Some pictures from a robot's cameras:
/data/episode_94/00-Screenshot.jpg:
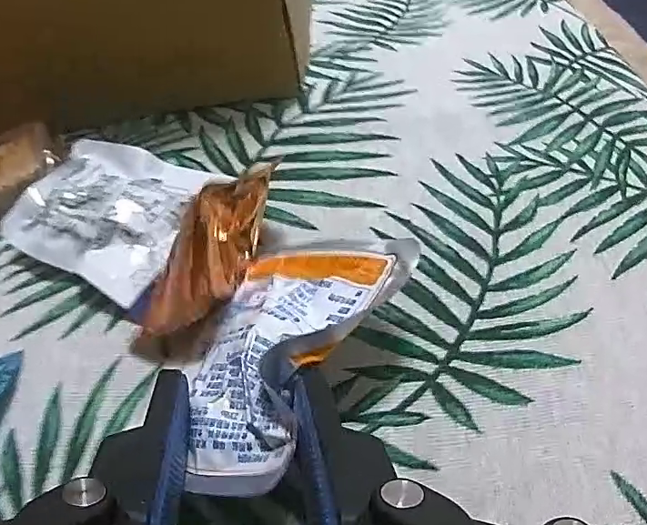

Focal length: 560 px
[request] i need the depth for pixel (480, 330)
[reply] 150 mm
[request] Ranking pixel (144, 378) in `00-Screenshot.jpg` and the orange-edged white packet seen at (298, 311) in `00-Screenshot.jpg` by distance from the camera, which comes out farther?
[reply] pixel (144, 378) in `00-Screenshot.jpg`
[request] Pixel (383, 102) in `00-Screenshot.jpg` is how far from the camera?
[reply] 240 mm
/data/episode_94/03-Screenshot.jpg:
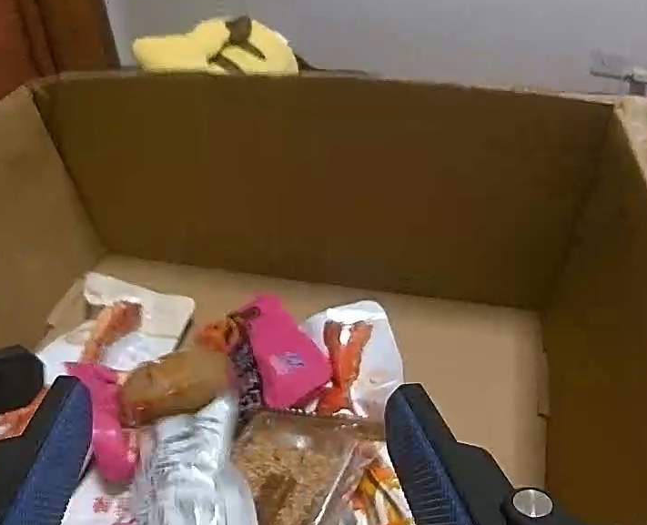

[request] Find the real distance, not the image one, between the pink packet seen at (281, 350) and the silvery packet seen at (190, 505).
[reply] 87 mm
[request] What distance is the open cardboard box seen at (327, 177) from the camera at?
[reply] 273 mm
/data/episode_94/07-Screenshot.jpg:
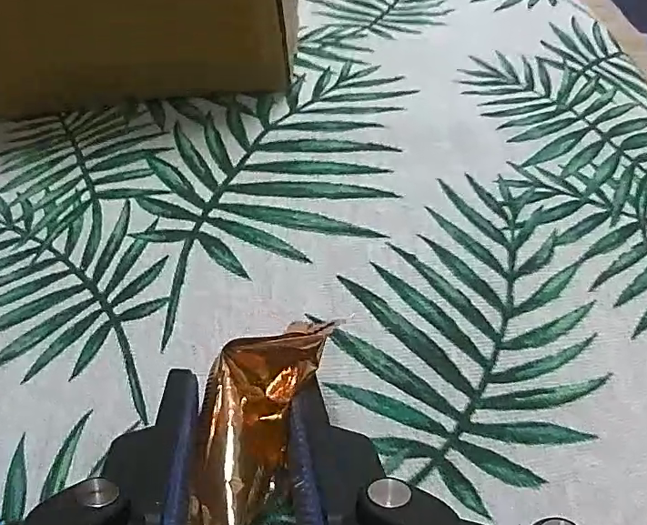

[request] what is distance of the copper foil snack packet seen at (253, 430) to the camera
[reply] 107 mm
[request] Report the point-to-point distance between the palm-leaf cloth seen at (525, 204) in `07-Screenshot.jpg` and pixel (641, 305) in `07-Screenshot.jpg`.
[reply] 51 mm
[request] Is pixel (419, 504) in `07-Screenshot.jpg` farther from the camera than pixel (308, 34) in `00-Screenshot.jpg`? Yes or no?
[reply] no
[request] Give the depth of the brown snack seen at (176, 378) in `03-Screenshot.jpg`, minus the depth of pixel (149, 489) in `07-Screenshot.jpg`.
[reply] 155 mm
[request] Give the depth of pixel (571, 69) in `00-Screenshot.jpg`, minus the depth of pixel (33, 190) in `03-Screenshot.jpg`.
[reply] -41 mm
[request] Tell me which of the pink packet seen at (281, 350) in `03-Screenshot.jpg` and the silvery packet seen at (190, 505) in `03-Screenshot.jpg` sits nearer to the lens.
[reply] the silvery packet
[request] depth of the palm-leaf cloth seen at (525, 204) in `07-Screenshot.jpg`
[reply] 176 mm
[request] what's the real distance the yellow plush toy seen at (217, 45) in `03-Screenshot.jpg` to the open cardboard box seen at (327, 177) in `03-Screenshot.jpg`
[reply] 711 mm
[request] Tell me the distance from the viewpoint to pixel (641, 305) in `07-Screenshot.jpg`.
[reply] 148 mm
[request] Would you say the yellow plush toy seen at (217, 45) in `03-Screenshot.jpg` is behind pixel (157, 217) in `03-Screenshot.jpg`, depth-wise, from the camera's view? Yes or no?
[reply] yes
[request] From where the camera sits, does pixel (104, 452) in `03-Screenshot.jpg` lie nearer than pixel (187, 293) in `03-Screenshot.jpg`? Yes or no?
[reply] yes
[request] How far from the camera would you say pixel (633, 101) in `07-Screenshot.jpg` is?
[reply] 210 mm
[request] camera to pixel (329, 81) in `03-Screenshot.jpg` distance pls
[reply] 241 mm
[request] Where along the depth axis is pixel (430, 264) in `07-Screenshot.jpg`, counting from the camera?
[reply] 163 mm
